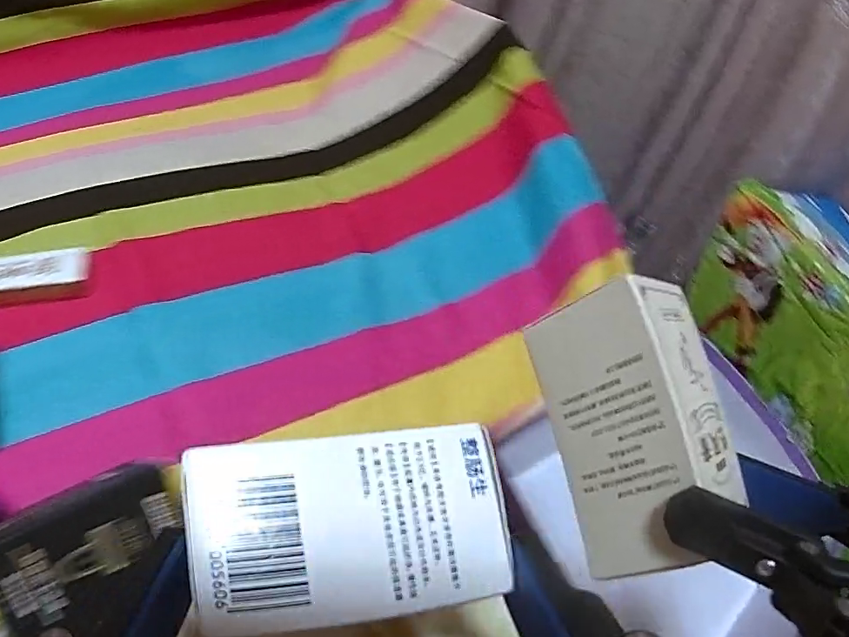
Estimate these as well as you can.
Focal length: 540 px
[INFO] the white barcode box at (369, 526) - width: 1.4 inches
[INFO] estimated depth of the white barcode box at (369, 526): 3.9 inches
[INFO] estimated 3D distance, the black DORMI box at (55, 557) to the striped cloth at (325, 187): 13.8 inches
